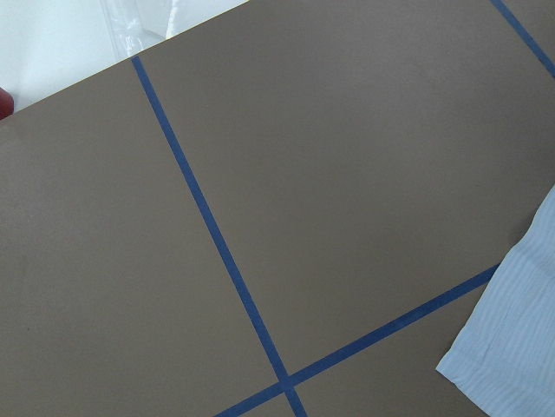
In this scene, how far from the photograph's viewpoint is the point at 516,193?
401 mm

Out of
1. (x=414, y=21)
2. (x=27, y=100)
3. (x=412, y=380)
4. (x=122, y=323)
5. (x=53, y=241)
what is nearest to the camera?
(x=412, y=380)

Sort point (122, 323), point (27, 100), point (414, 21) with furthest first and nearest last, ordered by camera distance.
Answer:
point (27, 100), point (414, 21), point (122, 323)

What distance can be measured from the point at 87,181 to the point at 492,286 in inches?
16.84

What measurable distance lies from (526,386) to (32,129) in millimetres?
570

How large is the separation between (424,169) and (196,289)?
0.26 m

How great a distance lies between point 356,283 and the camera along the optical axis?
15.38 inches

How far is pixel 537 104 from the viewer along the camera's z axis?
424 mm

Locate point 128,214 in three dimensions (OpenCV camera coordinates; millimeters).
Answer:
(-158, 3, 427)

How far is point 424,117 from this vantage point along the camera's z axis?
0.43 m

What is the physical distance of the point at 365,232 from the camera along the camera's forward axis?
403 millimetres

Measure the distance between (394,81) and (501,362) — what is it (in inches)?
11.79

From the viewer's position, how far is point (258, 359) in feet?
1.24

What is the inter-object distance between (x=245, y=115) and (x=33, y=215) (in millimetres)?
254

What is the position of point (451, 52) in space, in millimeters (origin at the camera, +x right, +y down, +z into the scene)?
(193, -176, 447)

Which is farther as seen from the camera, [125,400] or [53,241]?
[53,241]

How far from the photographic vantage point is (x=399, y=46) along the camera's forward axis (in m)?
0.45

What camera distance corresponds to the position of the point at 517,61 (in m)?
0.44

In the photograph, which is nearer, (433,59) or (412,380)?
(412,380)

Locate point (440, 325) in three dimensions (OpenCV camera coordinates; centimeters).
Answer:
(15.2, 10.6, 37.5)

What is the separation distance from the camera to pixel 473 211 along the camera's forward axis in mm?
400

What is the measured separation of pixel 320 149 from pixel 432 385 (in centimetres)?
25.0

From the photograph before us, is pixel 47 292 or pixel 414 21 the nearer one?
pixel 47 292
